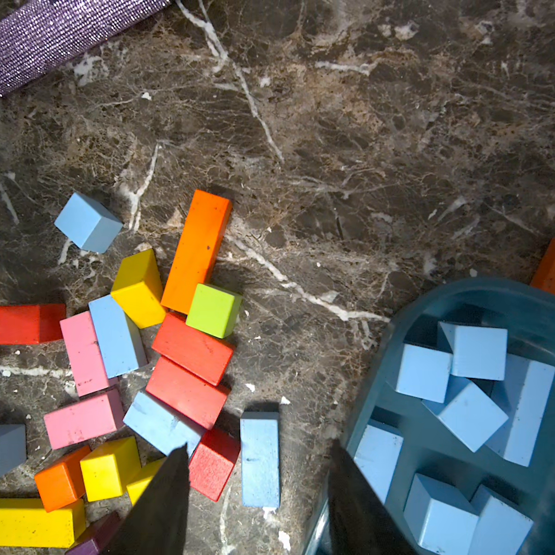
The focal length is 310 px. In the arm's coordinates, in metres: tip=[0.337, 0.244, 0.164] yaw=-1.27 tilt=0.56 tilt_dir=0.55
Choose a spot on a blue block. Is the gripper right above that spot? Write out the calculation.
Blue block: at (260, 447)
Going straight down, the gripper lands at: (286, 370)
Offset right in the image: about -0.018 m
Offset up in the image: about -0.051 m
Image right, in the arm's axes = (cos(yaw), sin(yaw)) = (cos(-1.27), sin(-1.27)) = (0.296, -0.955)
Image up, in the arm's axes = (-sin(yaw), cos(yaw)) = (0.955, 0.296)
Move = offset right * image right + offset up * image up = -0.018 * (0.296, -0.955) + (-0.051) * (0.955, 0.296) = (-0.054, 0.002) m
Target = tip + move = (0.337, 0.244) + (-0.054, 0.002) = (0.283, 0.246) m
Length of the move = sqrt((-0.054)^2 + 0.002^2) = 0.054 m
Lined up (within 0.02 m)? 0.054 >= 0.02, so no
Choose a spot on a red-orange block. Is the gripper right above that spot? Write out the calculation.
Red-orange block: at (29, 322)
Going straight down, the gripper lands at: (286, 370)
Offset right in the image: about -0.198 m
Offset up in the image: about 0.034 m
Image right, in the arm's axes = (cos(yaw), sin(yaw)) = (cos(-1.27), sin(-1.27)) = (0.296, -0.955)
Image up, in the arm's axes = (-sin(yaw), cos(yaw)) = (0.955, 0.296)
Move = offset right * image right + offset up * image up = -0.198 * (0.296, -0.955) + 0.034 * (0.955, 0.296) = (-0.026, 0.199) m
Target = tip + move = (0.337, 0.244) + (-0.026, 0.199) = (0.311, 0.443) m
Length of the move = sqrt((-0.026)^2 + 0.199^2) = 0.201 m
Lined up (within 0.02 m)? 0.201 >= 0.02, so no
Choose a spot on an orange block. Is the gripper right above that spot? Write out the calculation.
Orange block: at (211, 209)
Going straight down, the gripper lands at: (286, 370)
Offset right in the image: about -0.056 m
Offset up in the image: about 0.116 m
Image right, in the arm's axes = (cos(yaw), sin(yaw)) = (cos(-1.27), sin(-1.27)) = (0.296, -0.955)
Image up, in the arm's axes = (-sin(yaw), cos(yaw)) = (0.955, 0.296)
Move = offset right * image right + offset up * image up = -0.056 * (0.296, -0.955) + 0.116 * (0.955, 0.296) = (0.094, 0.088) m
Target = tip + move = (0.337, 0.244) + (0.094, 0.088) = (0.431, 0.332) m
Length of the move = sqrt(0.094^2 + 0.088^2) = 0.129 m
Lined up (within 0.02 m)? 0.129 >= 0.02, so no
